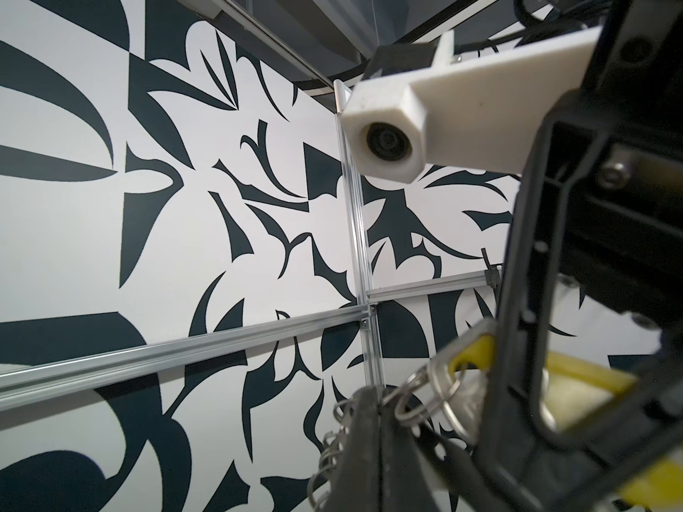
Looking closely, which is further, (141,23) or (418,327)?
(418,327)

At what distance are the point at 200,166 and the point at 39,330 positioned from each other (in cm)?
26.8

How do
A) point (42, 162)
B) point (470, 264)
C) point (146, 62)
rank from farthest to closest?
point (470, 264) > point (146, 62) > point (42, 162)

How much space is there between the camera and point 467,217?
0.600m

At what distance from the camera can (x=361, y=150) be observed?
11.9 centimetres

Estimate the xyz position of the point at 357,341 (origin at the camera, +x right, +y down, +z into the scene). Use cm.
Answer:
(4.6, 19.6, 71.6)

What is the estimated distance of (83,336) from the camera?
0.359 meters

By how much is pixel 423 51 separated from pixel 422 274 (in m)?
0.596

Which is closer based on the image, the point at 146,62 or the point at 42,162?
the point at 42,162

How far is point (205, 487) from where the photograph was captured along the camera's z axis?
1.398ft

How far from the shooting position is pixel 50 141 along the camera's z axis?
36.2 centimetres

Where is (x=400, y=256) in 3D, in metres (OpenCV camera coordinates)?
(0.154, -0.001, 0.702)

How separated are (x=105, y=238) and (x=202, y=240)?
113mm

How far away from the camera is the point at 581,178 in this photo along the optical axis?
0.197ft

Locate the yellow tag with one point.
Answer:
[472, 355]

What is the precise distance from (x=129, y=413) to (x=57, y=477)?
0.215ft

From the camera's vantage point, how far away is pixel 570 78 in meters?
0.076

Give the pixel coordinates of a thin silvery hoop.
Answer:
(418, 400)

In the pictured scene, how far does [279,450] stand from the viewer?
1.692ft
